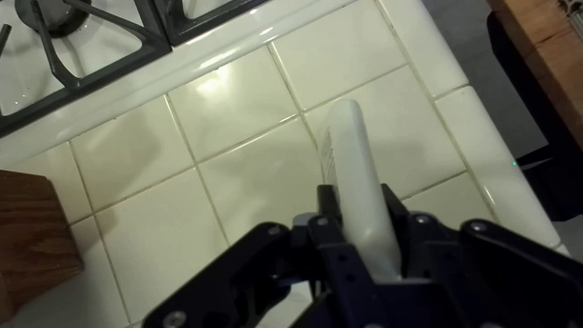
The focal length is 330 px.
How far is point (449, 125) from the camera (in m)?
0.298
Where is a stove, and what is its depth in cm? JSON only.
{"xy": [75, 42], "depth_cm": 39.3}
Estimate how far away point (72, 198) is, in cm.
33.8
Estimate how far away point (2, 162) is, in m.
0.360
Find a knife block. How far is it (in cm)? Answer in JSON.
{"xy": [41, 262], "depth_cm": 28.0}
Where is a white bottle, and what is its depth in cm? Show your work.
Location: (349, 172)
Endpoints: (336, 198), (379, 187)
Apparent size = √((379 - 336)² + (198 - 187)²) = 44 px
True size ≈ 1.9 cm
Distance = focal length · true size / apparent size = 330 · 1.9 / 44 = 14.2 cm
